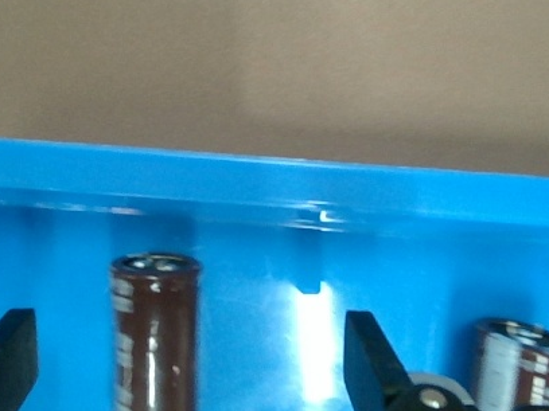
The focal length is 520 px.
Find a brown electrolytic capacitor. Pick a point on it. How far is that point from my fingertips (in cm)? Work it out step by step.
Where the fingertips would meet: at (190, 339), depth ≈ 16.4 cm
Brown electrolytic capacitor: at (155, 353), depth ≈ 14.7 cm
Ahead = object depth − fingertip depth = 14.7 − 16.4 = -1.7 cm
Right of the fingertips ≈ -0.9 cm
Down from the fingertips ≈ -0.2 cm
Distance = √(ahead² + right² + down²) = √((-1.7)² + (-0.9)² + (-0.2)²) = 1.9 cm
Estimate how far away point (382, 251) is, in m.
0.181
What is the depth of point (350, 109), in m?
0.183
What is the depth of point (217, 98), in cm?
18.3
